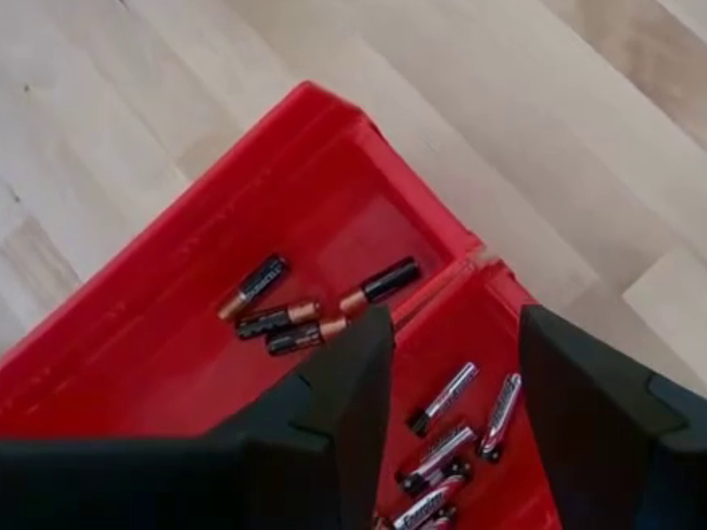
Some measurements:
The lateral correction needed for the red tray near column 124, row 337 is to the left.
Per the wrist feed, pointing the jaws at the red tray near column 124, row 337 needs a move down.
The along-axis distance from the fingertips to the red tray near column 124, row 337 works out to 5 inches.
